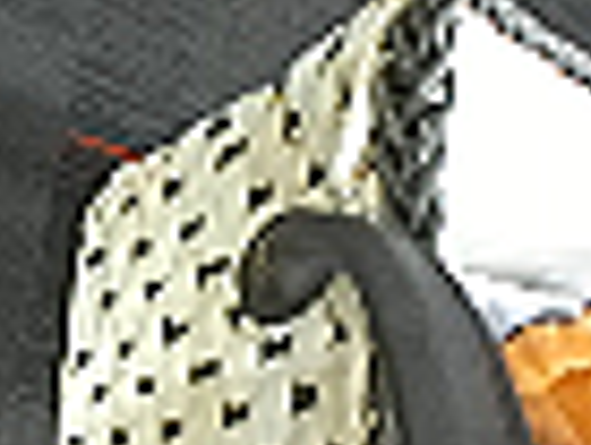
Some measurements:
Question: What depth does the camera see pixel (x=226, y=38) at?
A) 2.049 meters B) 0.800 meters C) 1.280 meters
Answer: B

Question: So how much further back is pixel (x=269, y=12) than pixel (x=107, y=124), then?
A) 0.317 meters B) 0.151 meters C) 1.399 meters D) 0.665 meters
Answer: B

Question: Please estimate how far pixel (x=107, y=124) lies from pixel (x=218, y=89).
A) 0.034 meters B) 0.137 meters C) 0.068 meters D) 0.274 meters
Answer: B

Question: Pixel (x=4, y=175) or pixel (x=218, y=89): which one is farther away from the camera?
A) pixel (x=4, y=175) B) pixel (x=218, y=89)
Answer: B

